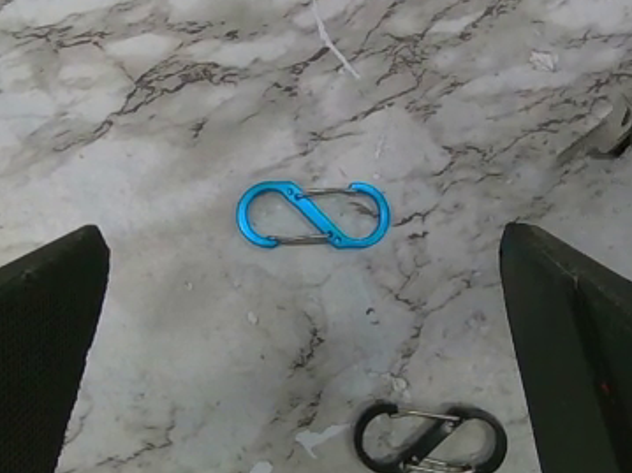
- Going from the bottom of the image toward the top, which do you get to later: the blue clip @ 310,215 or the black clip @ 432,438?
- the blue clip
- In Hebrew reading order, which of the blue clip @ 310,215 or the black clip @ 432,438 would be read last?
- the blue clip
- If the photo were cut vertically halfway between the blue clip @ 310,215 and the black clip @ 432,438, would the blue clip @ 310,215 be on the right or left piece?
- left
